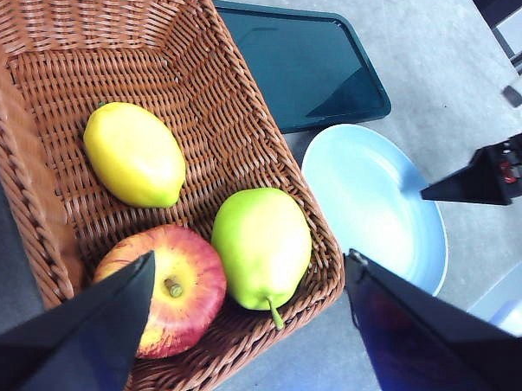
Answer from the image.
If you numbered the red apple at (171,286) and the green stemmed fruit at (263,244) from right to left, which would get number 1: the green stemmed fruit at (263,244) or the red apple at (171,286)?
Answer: The green stemmed fruit.
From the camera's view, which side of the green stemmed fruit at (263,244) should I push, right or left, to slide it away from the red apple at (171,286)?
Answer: Left.
